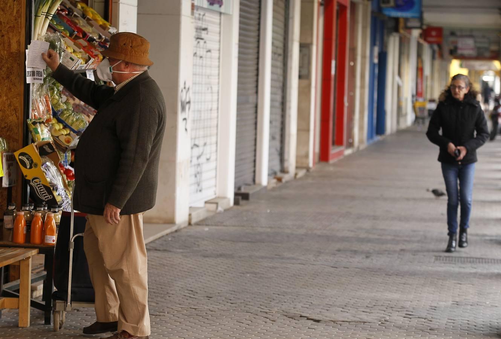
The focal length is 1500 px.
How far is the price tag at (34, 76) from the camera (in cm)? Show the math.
Opposite edges: (26, 75), (44, 75)
True size ≈ 12.3 cm
Size in the image = 44 - 26 = 18 px
Distance = focal length * true size / size in the image = 1500 * 12.3 / 18 = 1025.0 cm
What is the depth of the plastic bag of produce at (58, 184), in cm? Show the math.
Opposite edges: (44, 156), (69, 211)
True size ≈ 42.7 cm
Size in the image = sqrt((69 - 44)^2 + (211 - 156)^2) = 60 px
Distance = focal length * true size / size in the image = 1500 * 42.7 / 60 = 1067.5 cm
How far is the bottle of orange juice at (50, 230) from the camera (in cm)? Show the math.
Opposite edges: (50, 211), (49, 245)
True size ≈ 21.7 cm
Size in the image = sqrt((50 - 49)^2 + (245 - 211)^2) = 34 px
Distance = focal length * true size / size in the image = 1500 * 21.7 / 34 = 957.4 cm
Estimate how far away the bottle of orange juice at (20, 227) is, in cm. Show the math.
Opposite edges: (20, 210), (18, 243)
True size ≈ 21.6 cm
Size in the image = sqrt((20 - 18)^2 + (243 - 210)^2) = 33 px
Distance = focal length * true size / size in the image = 1500 * 21.6 / 33 = 981.8 cm
